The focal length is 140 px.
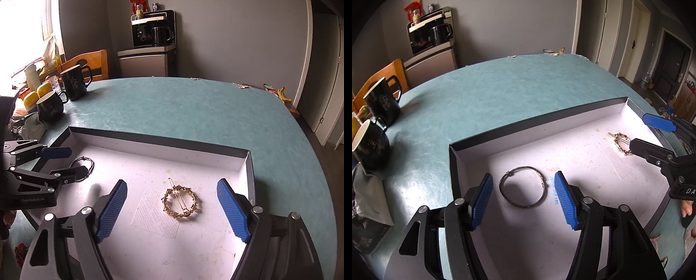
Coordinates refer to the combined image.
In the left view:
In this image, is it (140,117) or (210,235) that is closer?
(210,235)

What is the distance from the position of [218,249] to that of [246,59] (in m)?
1.384

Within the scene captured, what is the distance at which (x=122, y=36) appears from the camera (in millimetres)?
1119

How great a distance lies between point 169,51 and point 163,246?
3.732ft

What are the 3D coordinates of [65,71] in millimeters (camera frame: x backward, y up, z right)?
(-344, 237, -358)

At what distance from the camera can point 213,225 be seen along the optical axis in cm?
12.7

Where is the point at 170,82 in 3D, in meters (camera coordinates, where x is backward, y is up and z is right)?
(-0.443, 0.189, -0.005)

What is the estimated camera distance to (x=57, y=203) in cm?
14.1

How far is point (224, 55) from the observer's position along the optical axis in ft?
3.472

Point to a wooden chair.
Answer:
[89,62]

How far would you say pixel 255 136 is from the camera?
0.764ft

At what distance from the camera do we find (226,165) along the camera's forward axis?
0.176 meters

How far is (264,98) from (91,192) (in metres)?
0.485

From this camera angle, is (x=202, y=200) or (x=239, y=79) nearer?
(x=202, y=200)

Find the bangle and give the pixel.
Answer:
(91,165)

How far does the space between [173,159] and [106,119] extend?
19.4 centimetres

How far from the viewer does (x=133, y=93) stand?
38.9 centimetres

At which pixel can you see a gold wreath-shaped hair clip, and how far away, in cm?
(181,204), 14.9 cm

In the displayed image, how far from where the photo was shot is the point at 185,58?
117.6 cm

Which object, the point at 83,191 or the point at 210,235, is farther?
the point at 83,191
